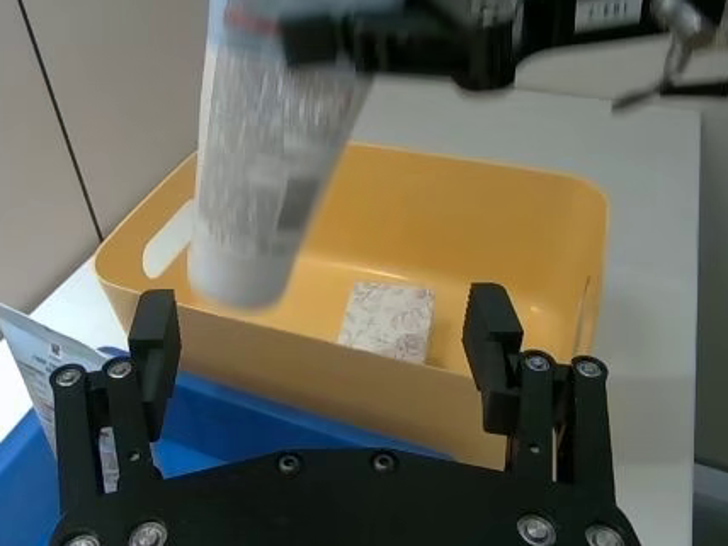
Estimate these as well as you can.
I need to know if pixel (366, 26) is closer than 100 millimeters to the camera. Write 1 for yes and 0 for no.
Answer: 0
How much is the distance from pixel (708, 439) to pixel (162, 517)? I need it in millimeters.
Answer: Roughly 1239 millimeters in a straight line.
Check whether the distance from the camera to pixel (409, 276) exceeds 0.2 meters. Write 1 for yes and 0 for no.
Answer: 1
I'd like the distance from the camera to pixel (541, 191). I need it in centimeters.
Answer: It's 48.0 centimeters away.
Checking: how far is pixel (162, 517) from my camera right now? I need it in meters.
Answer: About 0.107 meters from the camera.
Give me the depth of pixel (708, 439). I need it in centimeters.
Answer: 116.8 centimeters or so.
